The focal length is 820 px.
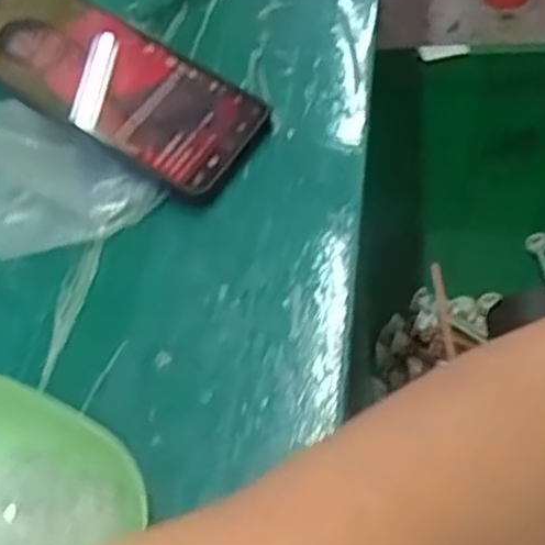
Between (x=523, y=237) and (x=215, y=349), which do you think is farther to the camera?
(x=523, y=237)

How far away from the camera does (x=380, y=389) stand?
111.8 centimetres

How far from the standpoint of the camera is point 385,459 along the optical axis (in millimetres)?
210

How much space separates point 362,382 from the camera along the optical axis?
1.001 m

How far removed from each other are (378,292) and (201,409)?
3.340 feet

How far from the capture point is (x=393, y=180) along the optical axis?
1.244 meters

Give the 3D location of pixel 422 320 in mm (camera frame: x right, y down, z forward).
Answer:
(216, 69, 1164)

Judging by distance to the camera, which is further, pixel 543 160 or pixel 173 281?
pixel 543 160

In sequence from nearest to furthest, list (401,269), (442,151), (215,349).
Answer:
(215,349), (442,151), (401,269)

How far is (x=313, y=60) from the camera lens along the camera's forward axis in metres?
0.497

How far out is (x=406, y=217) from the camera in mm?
1289

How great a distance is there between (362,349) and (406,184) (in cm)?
33.3

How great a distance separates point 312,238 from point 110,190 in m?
0.111

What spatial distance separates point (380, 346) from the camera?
1.170 metres

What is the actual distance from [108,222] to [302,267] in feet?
0.345

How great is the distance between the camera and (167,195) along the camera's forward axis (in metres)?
0.433

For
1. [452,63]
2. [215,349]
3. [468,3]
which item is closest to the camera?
[215,349]

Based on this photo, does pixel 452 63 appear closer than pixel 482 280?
Yes

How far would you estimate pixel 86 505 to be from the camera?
1.034 feet

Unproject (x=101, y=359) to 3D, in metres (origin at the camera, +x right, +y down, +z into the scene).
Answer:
(-0.077, 0.040, 0.370)

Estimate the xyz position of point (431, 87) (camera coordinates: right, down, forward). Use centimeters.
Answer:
(21.7, -25.2, 112.0)

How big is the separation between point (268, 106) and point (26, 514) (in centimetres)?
25.4

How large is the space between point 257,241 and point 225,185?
4.5cm
